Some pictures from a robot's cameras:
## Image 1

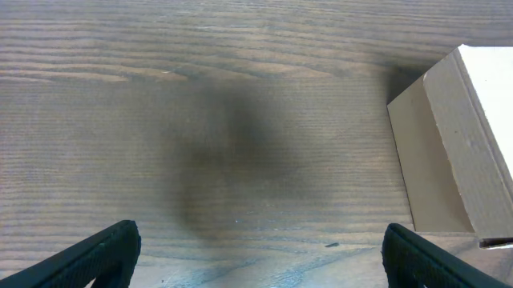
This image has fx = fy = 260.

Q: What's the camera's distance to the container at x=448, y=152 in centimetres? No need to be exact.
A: 20
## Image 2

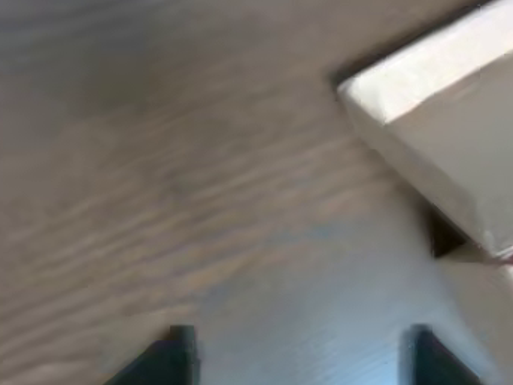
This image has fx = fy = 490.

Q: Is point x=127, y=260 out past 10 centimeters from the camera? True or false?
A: True
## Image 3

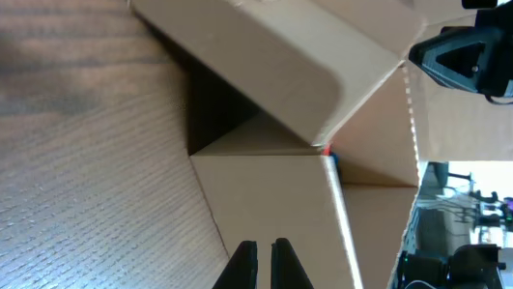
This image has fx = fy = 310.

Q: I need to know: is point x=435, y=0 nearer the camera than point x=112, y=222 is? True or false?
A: False
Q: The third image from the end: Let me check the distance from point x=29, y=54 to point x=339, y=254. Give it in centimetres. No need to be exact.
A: 38
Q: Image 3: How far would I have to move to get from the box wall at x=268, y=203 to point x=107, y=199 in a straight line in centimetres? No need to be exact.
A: 9
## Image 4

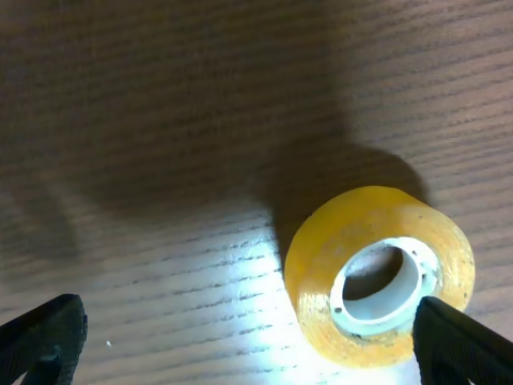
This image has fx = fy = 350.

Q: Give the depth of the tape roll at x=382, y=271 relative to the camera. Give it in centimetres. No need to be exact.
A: 12
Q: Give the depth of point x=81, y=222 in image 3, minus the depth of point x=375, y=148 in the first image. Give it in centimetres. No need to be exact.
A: -11
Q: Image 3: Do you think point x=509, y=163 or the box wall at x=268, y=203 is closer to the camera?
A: box wall at x=268, y=203
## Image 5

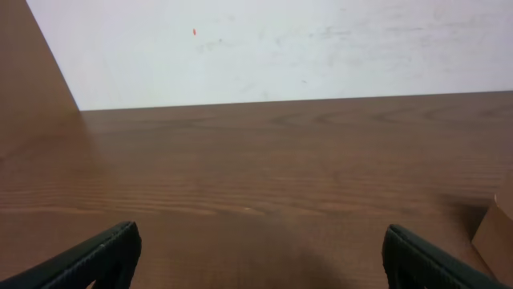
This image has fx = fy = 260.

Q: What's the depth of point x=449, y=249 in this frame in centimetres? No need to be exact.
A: 26
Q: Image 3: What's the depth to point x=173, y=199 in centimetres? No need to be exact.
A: 20
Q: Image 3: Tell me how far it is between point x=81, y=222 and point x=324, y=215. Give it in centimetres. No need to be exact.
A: 13
